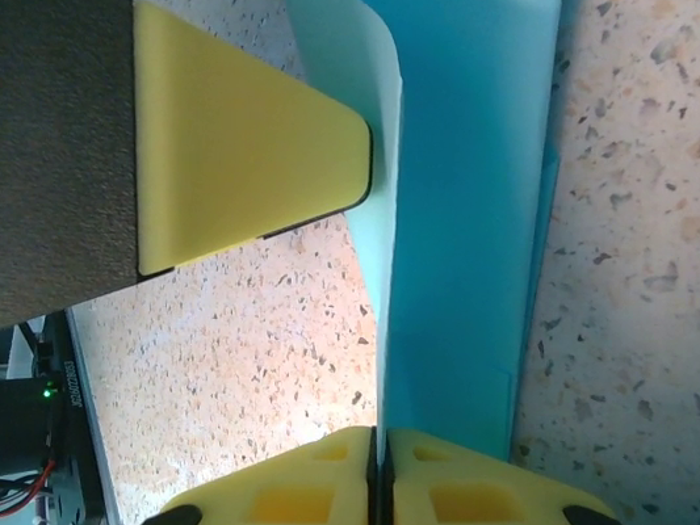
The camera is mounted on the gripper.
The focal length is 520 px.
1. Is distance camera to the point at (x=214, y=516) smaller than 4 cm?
nope
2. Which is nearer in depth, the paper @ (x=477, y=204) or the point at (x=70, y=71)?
the point at (x=70, y=71)
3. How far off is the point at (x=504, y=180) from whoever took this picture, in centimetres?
9.2 cm
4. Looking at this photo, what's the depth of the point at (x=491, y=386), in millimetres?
93 mm
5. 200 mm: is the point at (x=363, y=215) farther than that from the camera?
nope
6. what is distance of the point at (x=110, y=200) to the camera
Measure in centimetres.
6.9 cm
